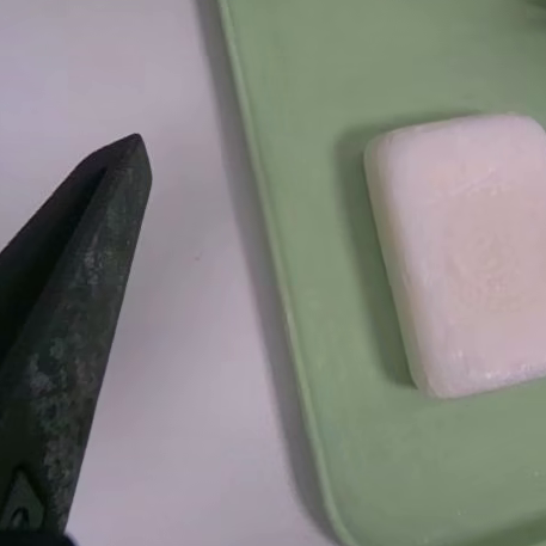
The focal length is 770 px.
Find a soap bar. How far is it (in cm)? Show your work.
Position in the image: (482, 252)
Edge pixels: (450, 119), (513, 384)
Size in pixels = sqrt((513 - 450)**2 + (384 - 119)**2) = 272 px
Actual size ~ 8.5 cm
Depth = focal length * actual size / size in pixels = 770 * 8.5 / 272 = 24.1 cm
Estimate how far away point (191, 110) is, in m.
0.262
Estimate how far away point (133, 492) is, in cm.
23.3
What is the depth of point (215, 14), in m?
0.272
